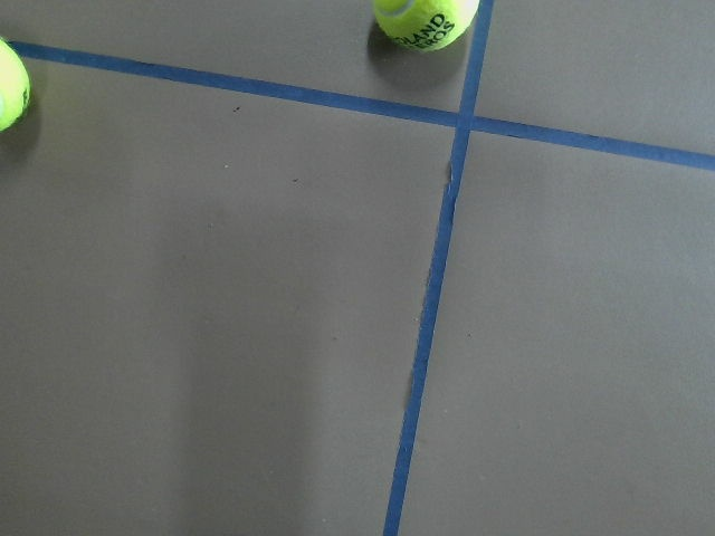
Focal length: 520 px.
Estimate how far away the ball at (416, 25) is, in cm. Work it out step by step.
True span ≈ 5.6 cm
Edge pixels: (379, 25), (469, 25)
Span in pixels = 469 - 379 = 90 px
Depth = focal length * true span / span in pixels = 520 * 5.6 / 90 = 32.4 cm
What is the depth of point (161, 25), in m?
0.365
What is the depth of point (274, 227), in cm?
36.5
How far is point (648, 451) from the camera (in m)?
0.361
